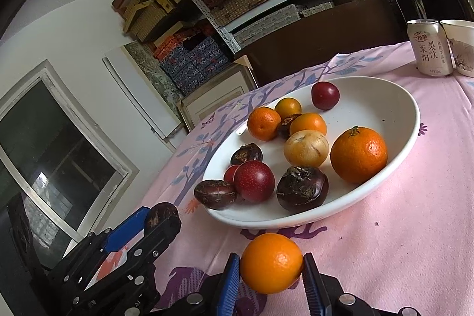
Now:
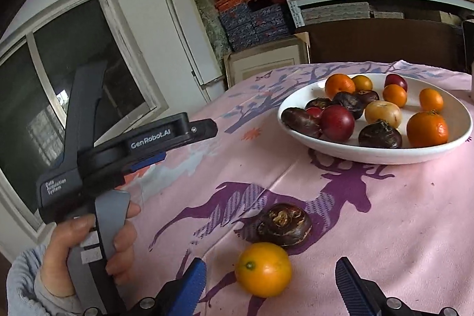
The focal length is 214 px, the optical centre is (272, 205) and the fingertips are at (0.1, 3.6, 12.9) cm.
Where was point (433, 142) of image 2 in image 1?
[367, 172]
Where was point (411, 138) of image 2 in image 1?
[340, 173]
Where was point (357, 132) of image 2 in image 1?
[276, 187]
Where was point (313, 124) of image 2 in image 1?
[224, 194]
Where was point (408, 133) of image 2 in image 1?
[334, 168]
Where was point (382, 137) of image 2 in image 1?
[296, 192]
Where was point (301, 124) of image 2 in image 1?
[212, 200]
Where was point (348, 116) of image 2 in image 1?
[262, 171]
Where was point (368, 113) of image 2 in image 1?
[287, 154]
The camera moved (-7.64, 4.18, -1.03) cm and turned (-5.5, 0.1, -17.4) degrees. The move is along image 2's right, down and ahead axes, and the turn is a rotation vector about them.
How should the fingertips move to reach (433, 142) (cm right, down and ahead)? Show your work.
Match in image 1: (367, 172)
Lens distortion: too large to triangulate
Depth by eye: about 14.9 cm
Right of the camera: about 14.9 cm
Down from the camera: about -5.8 cm
From the fingertips = (right, down, depth) - fingertips = (14.9, -5.8, 14.9) - (0.1, 3.6, 12.9) = (14.8, -9.4, 2.0) cm
Between the fingers? no
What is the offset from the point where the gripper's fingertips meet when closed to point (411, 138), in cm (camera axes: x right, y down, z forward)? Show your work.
Match in image 1: (340, 173)
Lens distortion: too large to triangulate
Depth by eye: about 16.9 cm
Right of the camera: about 13.6 cm
Down from the camera: about -6.5 cm
From the fingertips = (right, down, depth) - fingertips = (13.6, -6.5, 16.9) - (0.1, 3.6, 12.9) = (13.5, -10.1, 4.0) cm
Between the fingers? no
